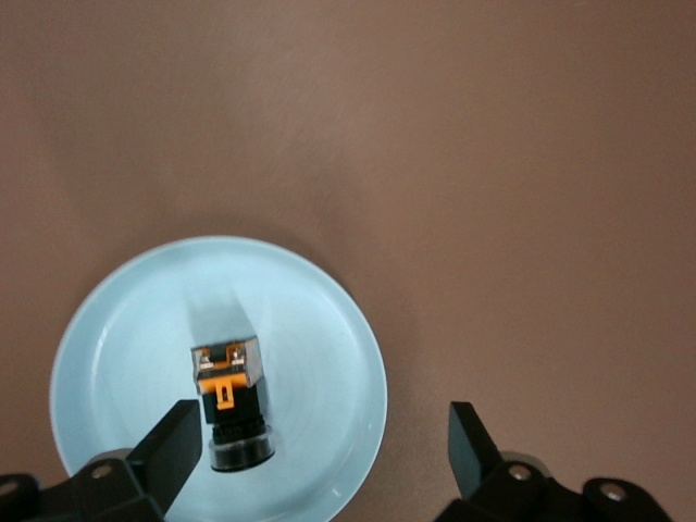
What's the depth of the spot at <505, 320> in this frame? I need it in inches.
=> 10
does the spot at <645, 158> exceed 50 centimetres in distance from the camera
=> No
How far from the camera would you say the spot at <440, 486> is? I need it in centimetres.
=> 27
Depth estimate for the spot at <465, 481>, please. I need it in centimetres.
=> 13
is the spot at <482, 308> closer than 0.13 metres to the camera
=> No
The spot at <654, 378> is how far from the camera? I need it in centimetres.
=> 27
